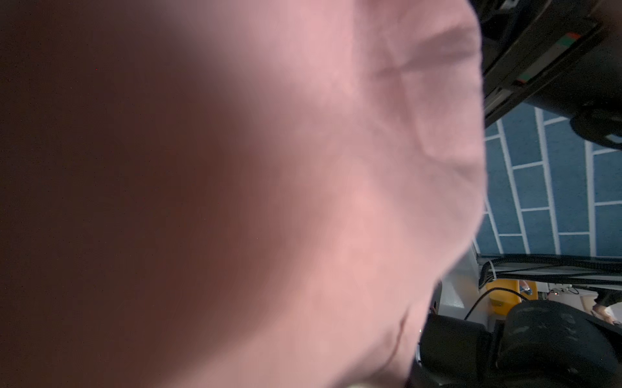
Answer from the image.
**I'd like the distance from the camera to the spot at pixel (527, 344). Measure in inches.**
Looking through the camera, the spot at pixel (527, 344) is about 6.4 inches away.

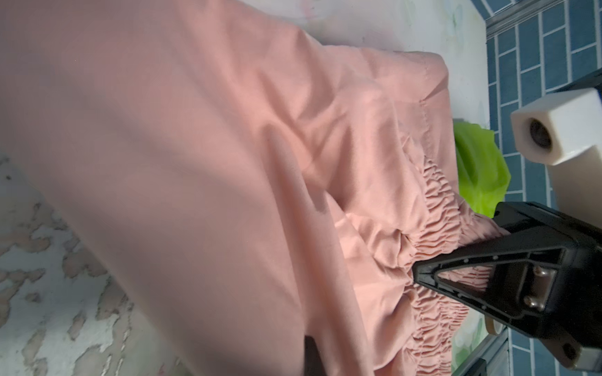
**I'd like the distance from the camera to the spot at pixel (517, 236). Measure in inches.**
Looking through the camera, the spot at pixel (517, 236) is about 6.2 inches away.

